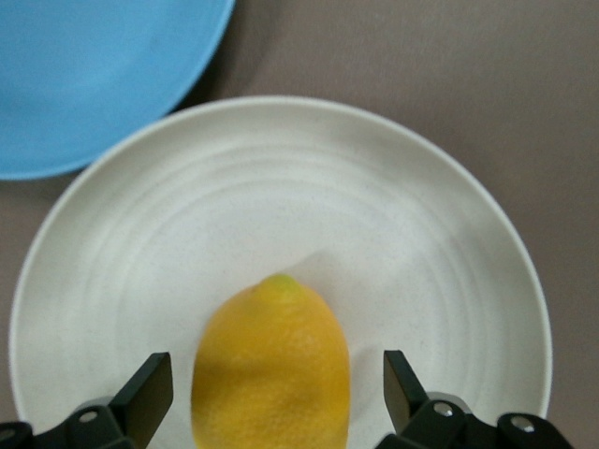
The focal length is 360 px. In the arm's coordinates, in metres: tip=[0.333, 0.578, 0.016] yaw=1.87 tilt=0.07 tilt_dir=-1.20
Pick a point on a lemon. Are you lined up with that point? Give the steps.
Lemon: at (271, 387)
Spot straight below the gripper: (278, 357)
Offset right in the image ≈ 0.001 m
Offset up in the image ≈ 0.005 m, ignoring height (the point only appears below the landing spot because of the viewpoint)
Image right, in the arm's axes = (cos(yaw), sin(yaw)) = (cos(1.87), sin(1.87)) = (-0.295, 0.956)
Image up, in the arm's axes = (-sin(yaw), cos(yaw)) = (-0.956, -0.295)
Move = offset right × image right + offset up × image up = 0.001 × (-0.295, 0.956) + 0.005 × (-0.956, -0.295) = (-0.005, -0.001) m
Goal = tip + move = (0.333, 0.578) + (-0.005, -0.001) = (0.328, 0.577) m
Length of the move = √((-0.005)² + (-0.001)²) = 0.005 m
Lined up (within 0.02 m)? 0.005 < 0.02, so yes
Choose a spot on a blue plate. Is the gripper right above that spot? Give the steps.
Blue plate: at (94, 69)
Spot straight below the gripper: (278, 357)
Offset right in the image ≈ -0.080 m
Offset up in the image ≈ 0.128 m
Image right, in the arm's axes = (cos(yaw), sin(yaw)) = (cos(1.87), sin(1.87)) = (-0.295, 0.956)
Image up, in the arm's axes = (-sin(yaw), cos(yaw)) = (-0.956, -0.295)
Move = offset right × image right + offset up × image up = -0.080 × (-0.295, 0.956) + 0.128 × (-0.956, -0.295) = (-0.099, -0.114) m
Goal = tip + move = (0.333, 0.578) + (-0.099, -0.114) = (0.234, 0.464) m
Length of the move = √((-0.099)² + (-0.114)²) = 0.151 m
Lined up (within 0.02 m)? 0.151 ≥ 0.02, so no
